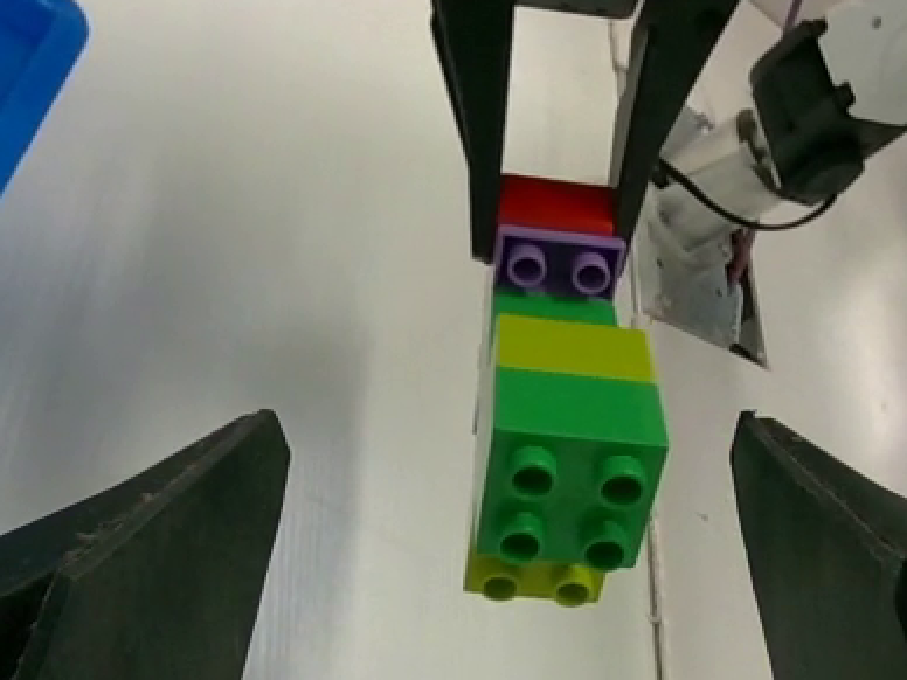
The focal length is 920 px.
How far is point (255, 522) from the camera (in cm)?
13.8
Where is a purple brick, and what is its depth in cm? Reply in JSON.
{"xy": [566, 265], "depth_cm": 23.2}
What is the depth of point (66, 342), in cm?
32.9
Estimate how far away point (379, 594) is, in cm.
37.8
